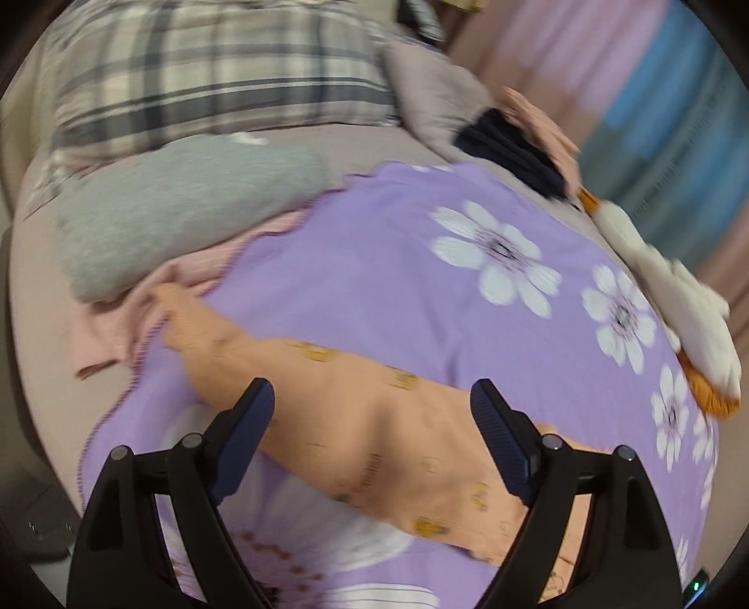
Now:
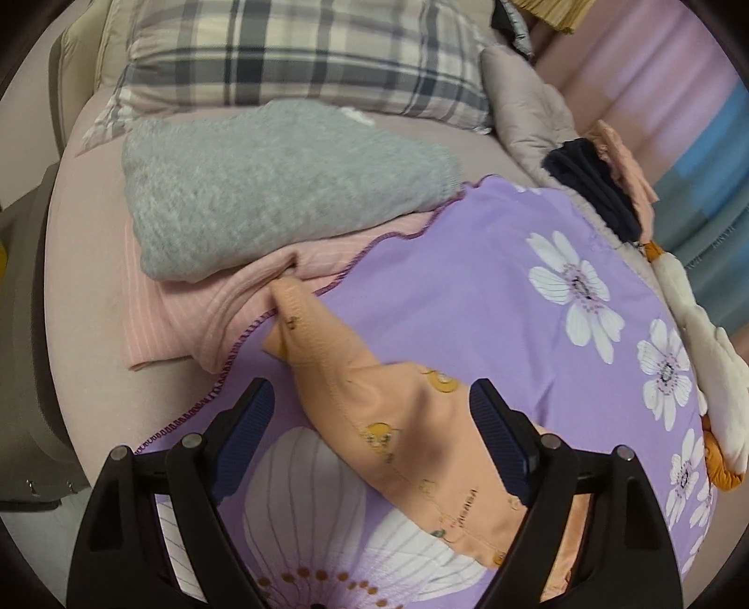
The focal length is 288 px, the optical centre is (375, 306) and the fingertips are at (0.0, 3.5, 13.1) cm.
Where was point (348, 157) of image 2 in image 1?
[215, 178]
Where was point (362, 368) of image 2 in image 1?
[236, 348]
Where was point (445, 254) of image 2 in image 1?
[326, 243]
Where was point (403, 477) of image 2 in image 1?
[291, 442]
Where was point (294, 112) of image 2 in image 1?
[186, 148]
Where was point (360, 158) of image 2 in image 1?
[226, 176]
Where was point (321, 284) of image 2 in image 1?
[203, 286]
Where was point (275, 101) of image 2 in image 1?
[176, 141]
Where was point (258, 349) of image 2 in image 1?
[162, 346]
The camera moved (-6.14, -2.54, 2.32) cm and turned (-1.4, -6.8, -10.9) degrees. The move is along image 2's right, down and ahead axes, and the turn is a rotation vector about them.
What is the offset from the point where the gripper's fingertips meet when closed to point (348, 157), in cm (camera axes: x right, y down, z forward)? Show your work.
Same point in image 1: (215, 178)
Lens distortion: too large to triangulate
Depth by eye ≈ 15.8 cm
Right of the camera ≈ -1.6 cm
Down from the camera ≈ -9.1 cm
Offset = (right, down, depth) - fingertips = (-1.6, -9.1, 15.8) - (0.0, 3.5, 13.1) = (-1.6, -12.6, 2.7) cm
Between the fingers? no
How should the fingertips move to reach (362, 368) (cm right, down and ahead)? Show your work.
Same point in image 1: (236, 348)
Lens distortion: too large to triangulate
Depth by eye ≈ 14.1 cm
Right of the camera = (x - centre x) · depth / focal length = (362 - 375) · 14.1 / 288 = -0.6 cm
Down from the camera = (y - centre y) · depth / focal length = (368 - 306) · 14.1 / 288 = 3.0 cm
Offset = (right, down, depth) - fingertips = (-0.6, 3.0, 14.1) - (0.0, 3.5, 13.1) = (-0.6, -0.5, 1.0) cm
Between the fingers? maybe
